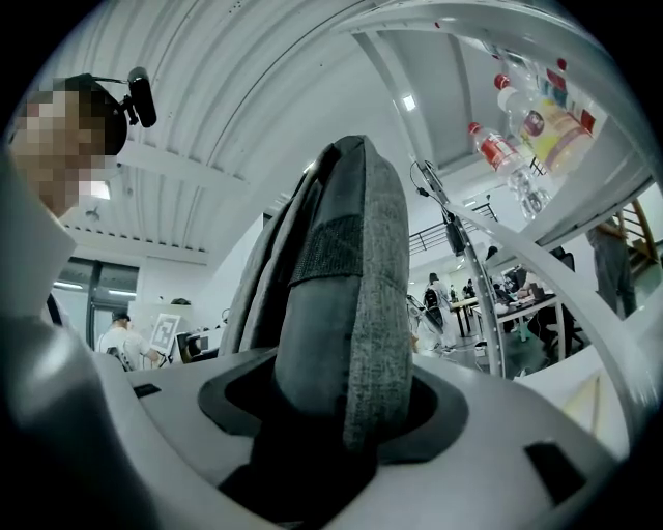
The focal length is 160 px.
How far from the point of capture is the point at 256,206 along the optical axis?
1688 mm

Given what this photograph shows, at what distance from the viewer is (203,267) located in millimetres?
2617

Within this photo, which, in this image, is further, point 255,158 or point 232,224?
point 232,224

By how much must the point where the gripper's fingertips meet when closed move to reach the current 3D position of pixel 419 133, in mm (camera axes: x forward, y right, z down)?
(244, 266, -456)

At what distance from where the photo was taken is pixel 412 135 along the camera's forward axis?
0.38 meters

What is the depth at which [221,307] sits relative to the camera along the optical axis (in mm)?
2763

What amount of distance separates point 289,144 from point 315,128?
0.26 m

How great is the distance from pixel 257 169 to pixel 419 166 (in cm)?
143.4

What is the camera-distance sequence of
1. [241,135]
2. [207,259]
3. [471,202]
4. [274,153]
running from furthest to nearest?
1. [471,202]
2. [207,259]
3. [274,153]
4. [241,135]

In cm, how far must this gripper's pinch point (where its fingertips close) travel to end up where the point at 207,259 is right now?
341.4

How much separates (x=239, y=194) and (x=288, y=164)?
65.8 centimetres

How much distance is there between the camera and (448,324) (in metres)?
2.39

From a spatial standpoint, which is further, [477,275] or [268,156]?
[268,156]

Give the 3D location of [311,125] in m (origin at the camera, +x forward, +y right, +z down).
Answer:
(0.996, -0.172, -1.126)

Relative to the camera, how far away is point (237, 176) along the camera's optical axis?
1308mm

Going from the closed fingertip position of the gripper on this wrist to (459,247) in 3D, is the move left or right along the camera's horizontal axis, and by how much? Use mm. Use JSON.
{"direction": "right", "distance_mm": 381}

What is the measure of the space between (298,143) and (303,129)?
0.409ft

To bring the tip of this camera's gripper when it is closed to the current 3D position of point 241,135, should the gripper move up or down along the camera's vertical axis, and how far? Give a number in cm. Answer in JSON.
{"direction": "up", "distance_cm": 114.5}

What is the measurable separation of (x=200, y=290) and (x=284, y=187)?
259.5 cm

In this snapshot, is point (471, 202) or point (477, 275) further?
point (471, 202)

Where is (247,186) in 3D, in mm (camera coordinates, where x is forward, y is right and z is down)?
(1441, -912, -851)

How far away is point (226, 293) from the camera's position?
294.9 cm

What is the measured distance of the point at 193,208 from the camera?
1491 mm

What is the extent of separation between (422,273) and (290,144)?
4.86 meters

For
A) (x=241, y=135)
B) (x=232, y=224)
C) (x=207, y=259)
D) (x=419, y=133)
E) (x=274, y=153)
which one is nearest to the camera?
(x=419, y=133)

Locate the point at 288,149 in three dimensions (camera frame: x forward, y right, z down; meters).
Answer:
(1.161, -0.389, -1.029)

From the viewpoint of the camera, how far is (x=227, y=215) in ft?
5.75
